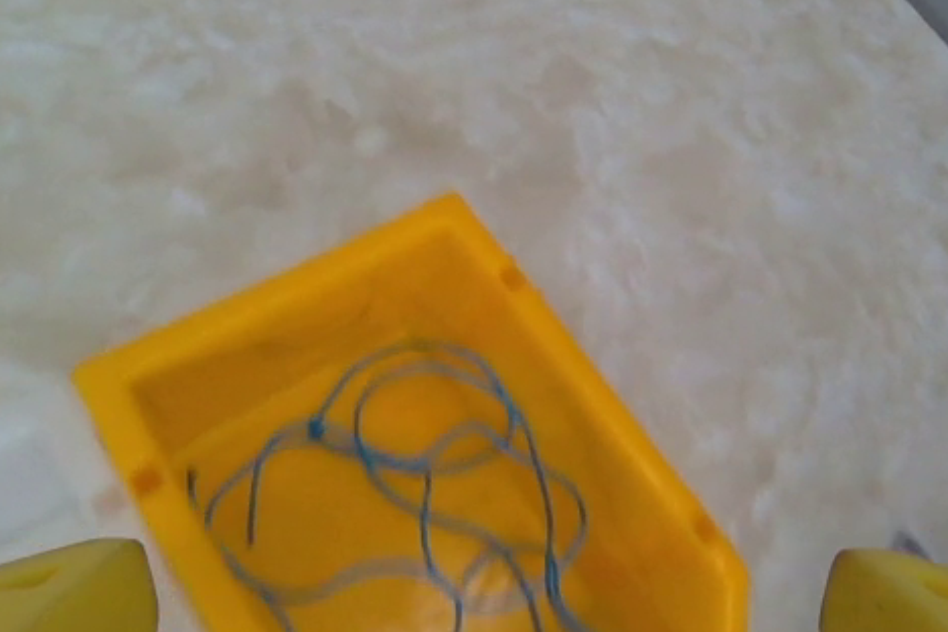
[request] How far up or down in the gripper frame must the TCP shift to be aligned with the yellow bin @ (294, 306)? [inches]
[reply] Down by 1 inch
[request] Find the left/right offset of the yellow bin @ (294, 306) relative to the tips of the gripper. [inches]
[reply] Left by 2 inches
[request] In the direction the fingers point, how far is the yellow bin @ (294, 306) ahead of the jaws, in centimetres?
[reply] 13 centimetres
